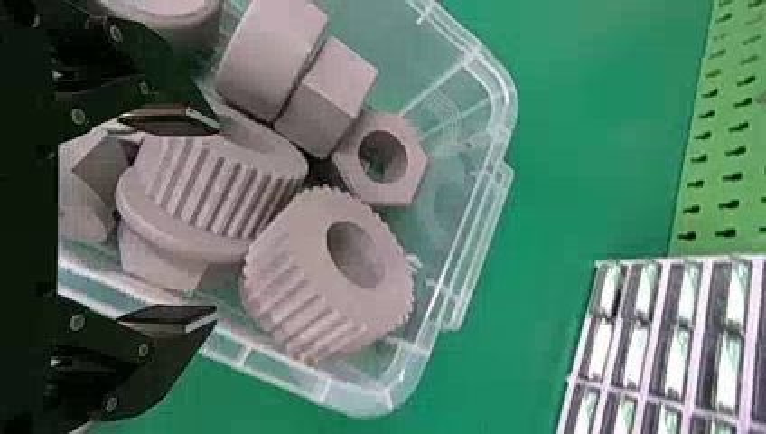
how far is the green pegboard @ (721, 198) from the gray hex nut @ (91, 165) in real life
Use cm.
78.9cm
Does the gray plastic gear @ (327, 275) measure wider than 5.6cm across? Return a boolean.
true
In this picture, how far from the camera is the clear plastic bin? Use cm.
34.6cm
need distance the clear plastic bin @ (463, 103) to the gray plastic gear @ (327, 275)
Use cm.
20.8cm
